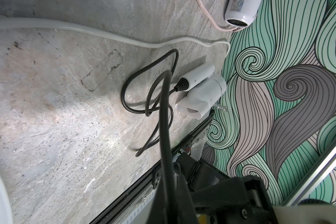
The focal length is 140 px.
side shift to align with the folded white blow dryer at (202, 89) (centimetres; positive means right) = 7.2
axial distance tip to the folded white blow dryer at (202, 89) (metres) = 0.246
